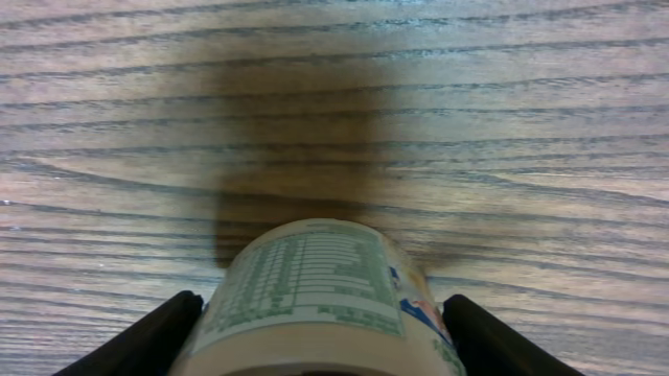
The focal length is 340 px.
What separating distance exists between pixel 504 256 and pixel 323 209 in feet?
0.197

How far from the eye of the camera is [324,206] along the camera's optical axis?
104 millimetres

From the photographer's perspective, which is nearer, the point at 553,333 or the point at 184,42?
the point at 184,42

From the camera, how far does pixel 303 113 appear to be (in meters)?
0.096

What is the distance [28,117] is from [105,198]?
0.030 metres

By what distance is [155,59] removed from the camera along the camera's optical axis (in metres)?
0.092

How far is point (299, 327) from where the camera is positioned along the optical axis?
0.200ft

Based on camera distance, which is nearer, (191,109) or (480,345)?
(480,345)

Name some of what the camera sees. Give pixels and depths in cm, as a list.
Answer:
- green printed label (314, 287): 7.1 cm

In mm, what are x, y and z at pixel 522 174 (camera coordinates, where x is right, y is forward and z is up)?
(57, 100, 3)

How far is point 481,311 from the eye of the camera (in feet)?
0.261

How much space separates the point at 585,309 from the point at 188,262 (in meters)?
0.134

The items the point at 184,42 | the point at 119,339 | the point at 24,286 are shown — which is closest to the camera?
the point at 119,339

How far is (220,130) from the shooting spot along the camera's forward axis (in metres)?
0.098

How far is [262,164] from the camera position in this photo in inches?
3.95

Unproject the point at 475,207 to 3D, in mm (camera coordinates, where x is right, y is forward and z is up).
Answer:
(44, 104, -6)

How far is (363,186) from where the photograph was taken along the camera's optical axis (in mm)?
102

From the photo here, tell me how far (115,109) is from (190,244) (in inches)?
1.80
